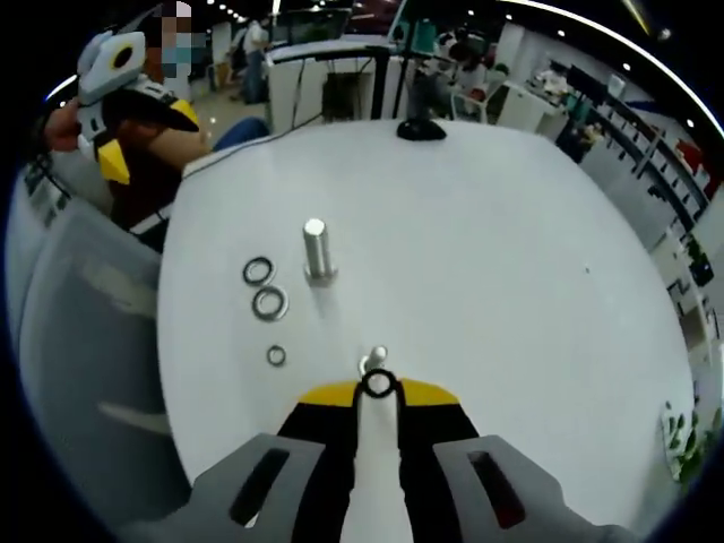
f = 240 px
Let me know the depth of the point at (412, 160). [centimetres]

Roughly 36.4 cm

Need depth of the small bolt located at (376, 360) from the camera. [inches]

Roughly 5.8 in

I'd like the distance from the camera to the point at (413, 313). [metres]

Roughly 0.219 m

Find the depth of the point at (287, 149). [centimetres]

Roughly 35.9 cm

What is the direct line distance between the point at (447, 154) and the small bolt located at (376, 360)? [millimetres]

Roughly 402 mm

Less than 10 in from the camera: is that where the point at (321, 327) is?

Yep

